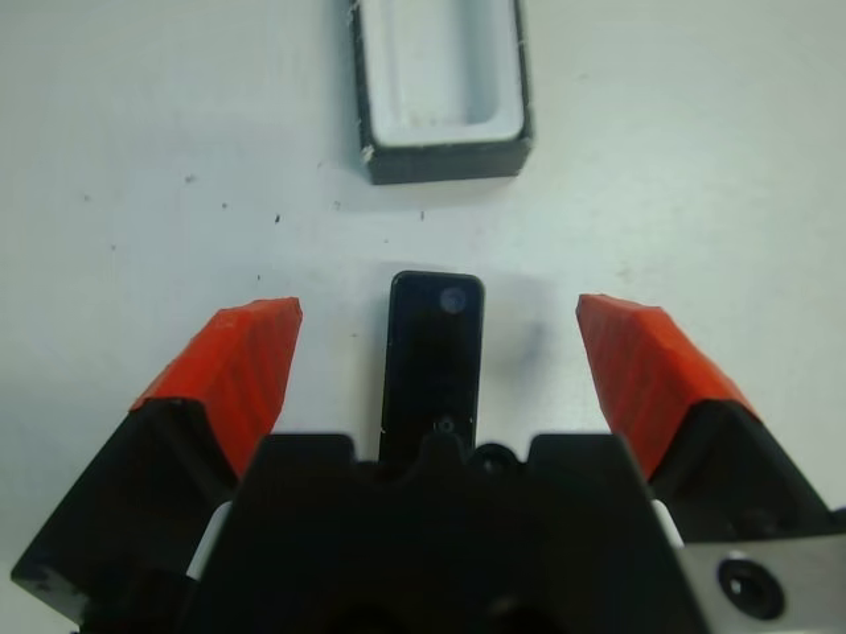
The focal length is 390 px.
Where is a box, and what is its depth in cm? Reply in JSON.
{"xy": [439, 79], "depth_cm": 12.7}
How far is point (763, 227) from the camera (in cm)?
12.7
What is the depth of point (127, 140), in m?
0.130
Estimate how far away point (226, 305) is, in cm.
12.9
